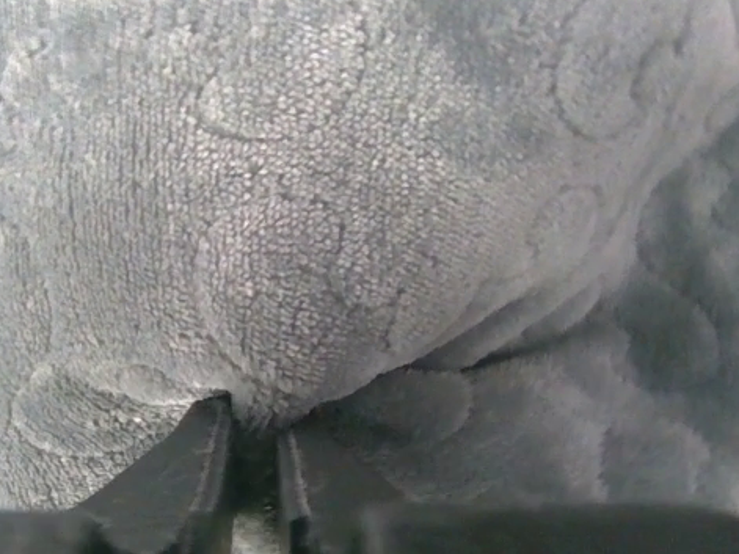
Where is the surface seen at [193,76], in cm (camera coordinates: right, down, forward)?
(-2.9, -3.3, 10.9)

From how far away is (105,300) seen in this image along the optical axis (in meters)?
0.119

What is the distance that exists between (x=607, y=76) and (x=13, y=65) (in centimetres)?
10.8

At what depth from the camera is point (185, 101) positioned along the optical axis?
0.110 metres

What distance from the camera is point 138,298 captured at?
0.118 m

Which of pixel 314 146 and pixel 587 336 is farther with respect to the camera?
pixel 587 336

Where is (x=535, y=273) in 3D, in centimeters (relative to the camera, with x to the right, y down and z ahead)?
(3.1, 0.0, 13.8)

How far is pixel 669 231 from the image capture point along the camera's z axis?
18.8 centimetres

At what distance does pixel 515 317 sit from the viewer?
0.143m

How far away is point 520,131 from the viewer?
0.405 ft

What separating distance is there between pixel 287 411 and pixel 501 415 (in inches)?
2.01

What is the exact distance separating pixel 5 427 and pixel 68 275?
4.1 centimetres

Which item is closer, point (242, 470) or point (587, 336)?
point (242, 470)

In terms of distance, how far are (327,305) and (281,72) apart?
0.126 ft

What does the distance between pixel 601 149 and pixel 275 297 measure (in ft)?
0.229

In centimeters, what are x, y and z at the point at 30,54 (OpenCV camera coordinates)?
(-6.0, -4.0, 11.5)

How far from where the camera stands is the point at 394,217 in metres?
0.115

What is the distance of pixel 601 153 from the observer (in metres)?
0.138

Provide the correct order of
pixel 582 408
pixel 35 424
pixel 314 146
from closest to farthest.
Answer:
1. pixel 314 146
2. pixel 35 424
3. pixel 582 408

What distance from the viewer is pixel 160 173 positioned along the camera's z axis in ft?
0.366

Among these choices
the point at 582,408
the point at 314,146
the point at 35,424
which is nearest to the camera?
the point at 314,146

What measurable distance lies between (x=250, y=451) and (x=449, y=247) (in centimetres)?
5.1

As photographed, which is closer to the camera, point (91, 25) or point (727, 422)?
point (91, 25)
